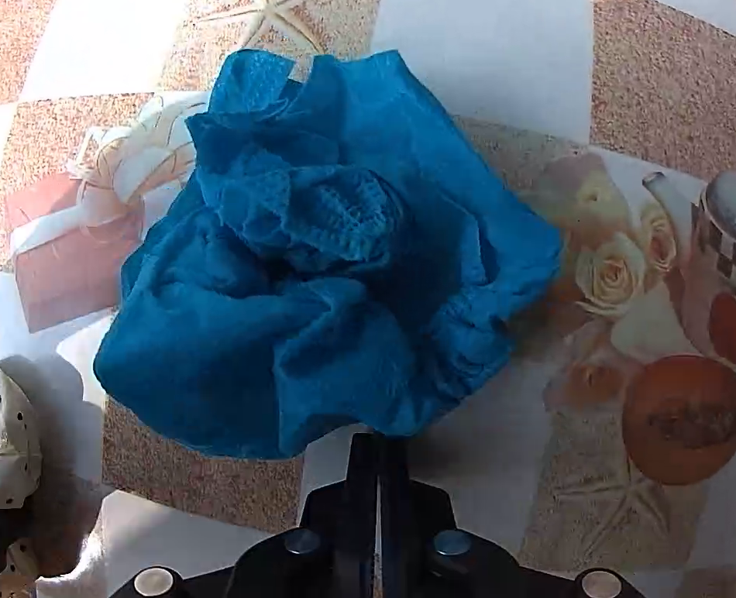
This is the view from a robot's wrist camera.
<question>The spot at pixel (357,405) is how far from the camera, in centimeters? Digits only.</question>
<answer>8.9</answer>
<question>How far from the camera would you say the spot at pixel (497,335) is, in centimeters? Digits only.</question>
<answer>9.8</answer>
<question>depth of the spot at pixel (102,432)
(in centimeters) Digits only.</question>
<answer>13.0</answer>
<question>What's the depth of the spot at pixel (728,349) in this frame, in centimeters? Digits only.</question>
<answer>11.8</answer>
<question>What's the camera's distance to the spot at pixel (88,189), in centimeters? Digits only.</question>
<answer>13.1</answer>
<question>The spot at pixel (6,115) is how far from the camera, in centimeters? Digits only.</question>
<answer>13.4</answer>
<question>Checking: how far is the spot at pixel (734,513) from my camera right now, in centimeters? Digits only.</question>
<answer>11.6</answer>
